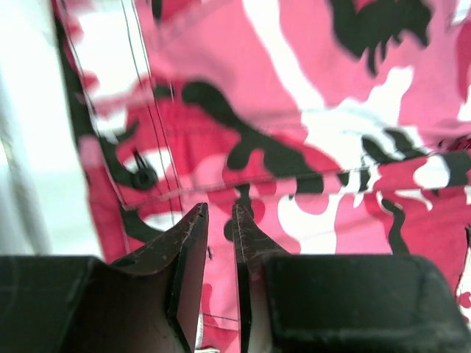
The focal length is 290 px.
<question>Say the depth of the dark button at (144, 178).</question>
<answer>Around 20.5 cm</answer>
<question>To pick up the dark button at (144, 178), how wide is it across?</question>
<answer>Around 1.8 cm</answer>
